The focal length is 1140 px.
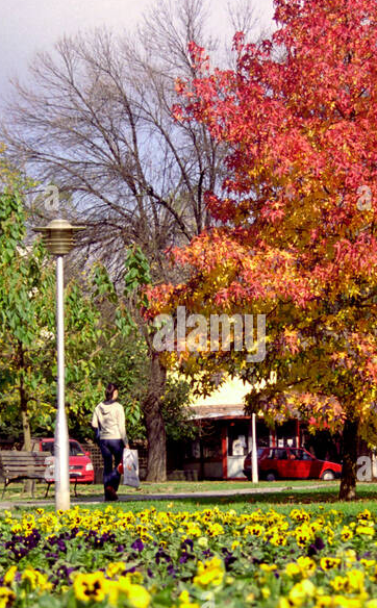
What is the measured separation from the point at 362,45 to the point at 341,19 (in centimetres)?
60

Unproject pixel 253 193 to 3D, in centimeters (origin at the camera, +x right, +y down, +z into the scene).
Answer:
(90, -152, 1579)

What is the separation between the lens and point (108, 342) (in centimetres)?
3524

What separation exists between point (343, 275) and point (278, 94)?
3.13 m

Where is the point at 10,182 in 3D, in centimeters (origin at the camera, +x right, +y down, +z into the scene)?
(-439, -299, 2855)

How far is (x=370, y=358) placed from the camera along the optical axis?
13885 mm

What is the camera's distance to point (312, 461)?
124 ft

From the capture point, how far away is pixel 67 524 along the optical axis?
8.97 meters

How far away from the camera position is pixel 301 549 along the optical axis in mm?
5757

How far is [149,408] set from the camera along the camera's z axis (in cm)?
3286

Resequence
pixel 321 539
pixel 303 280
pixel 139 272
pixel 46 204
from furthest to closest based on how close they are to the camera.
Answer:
pixel 46 204 > pixel 139 272 > pixel 303 280 > pixel 321 539

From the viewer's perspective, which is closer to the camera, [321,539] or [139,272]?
[321,539]

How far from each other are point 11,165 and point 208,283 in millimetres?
18803

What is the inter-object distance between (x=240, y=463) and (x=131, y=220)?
42.1 ft

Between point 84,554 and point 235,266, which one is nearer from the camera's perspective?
point 84,554

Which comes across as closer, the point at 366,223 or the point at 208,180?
the point at 366,223

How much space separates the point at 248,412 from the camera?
1659 centimetres

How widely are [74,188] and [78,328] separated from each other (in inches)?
198

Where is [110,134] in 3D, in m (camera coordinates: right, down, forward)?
(-2.16, -4.69, 32.17)

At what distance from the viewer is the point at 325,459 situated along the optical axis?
38456mm

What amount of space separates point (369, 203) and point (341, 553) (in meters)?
9.26

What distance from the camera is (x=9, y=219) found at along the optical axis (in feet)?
73.2

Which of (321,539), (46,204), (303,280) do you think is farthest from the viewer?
(46,204)
